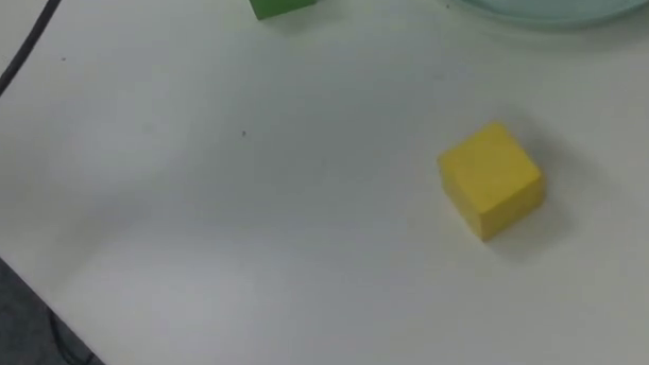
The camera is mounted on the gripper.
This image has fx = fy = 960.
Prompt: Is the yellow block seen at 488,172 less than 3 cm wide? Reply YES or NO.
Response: NO

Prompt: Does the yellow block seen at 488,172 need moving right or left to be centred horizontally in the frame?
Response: left

